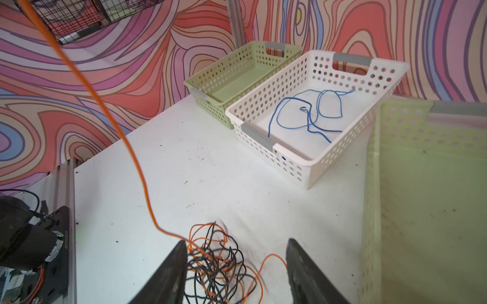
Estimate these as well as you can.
distance gripper fingertips→the white basket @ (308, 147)? Roughly is fine.
Approximately 30 cm.
